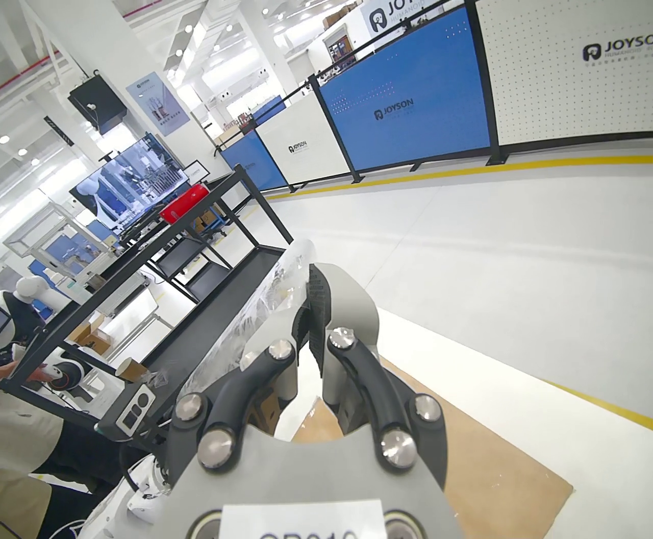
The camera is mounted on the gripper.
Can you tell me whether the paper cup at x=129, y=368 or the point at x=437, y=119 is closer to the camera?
Of the paper cup at x=129, y=368 and the point at x=437, y=119, nearest the camera position is the paper cup at x=129, y=368.
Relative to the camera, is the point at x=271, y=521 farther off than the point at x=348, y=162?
no
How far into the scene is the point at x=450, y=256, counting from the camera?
The photo places the point at x=450, y=256 at a depth of 5 ft.
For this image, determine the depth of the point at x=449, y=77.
From where the picture was taken, the point at x=449, y=77 is about 5 ft away.
